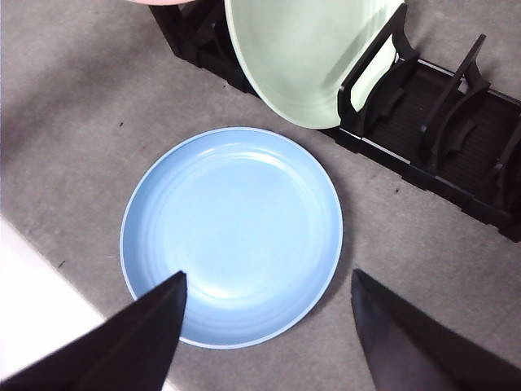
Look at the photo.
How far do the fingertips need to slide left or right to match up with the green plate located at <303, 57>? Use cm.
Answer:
Roughly 3.3cm right.
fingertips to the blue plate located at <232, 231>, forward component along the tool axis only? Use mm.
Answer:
202mm more.
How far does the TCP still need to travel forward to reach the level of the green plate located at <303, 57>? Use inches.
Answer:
Roughly 9.9in.
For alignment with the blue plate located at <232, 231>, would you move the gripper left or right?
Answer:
Left!
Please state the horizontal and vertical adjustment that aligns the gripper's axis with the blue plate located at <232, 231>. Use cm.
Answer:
Shift 3.3cm left and 8.4cm down.
